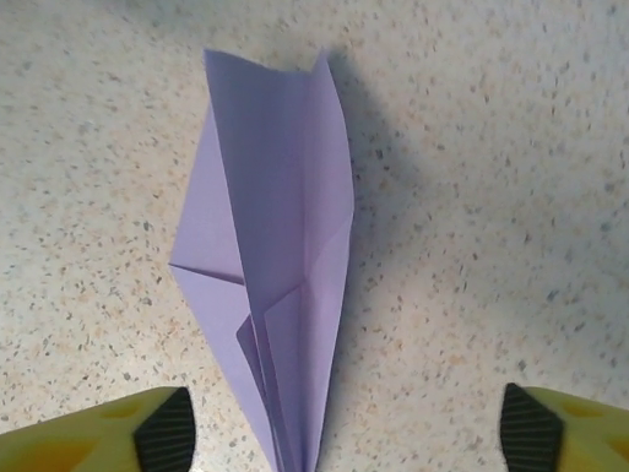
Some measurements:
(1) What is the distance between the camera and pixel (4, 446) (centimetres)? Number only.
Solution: 7.0
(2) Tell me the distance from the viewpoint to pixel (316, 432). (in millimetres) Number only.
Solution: 201
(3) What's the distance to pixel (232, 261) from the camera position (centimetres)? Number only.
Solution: 23.5
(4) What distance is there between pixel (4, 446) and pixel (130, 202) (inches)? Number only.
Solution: 7.9
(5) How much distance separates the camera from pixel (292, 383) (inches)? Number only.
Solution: 7.8
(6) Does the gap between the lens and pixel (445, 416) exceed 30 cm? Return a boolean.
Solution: false
